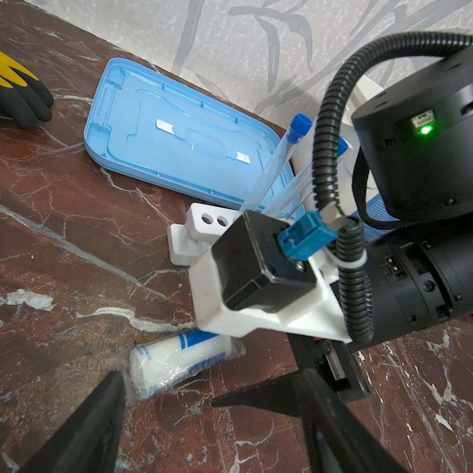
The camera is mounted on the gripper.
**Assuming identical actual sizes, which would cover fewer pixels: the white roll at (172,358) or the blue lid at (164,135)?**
The blue lid.

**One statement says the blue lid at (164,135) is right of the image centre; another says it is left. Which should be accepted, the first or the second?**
The second.

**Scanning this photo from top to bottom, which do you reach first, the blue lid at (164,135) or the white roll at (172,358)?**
The blue lid.

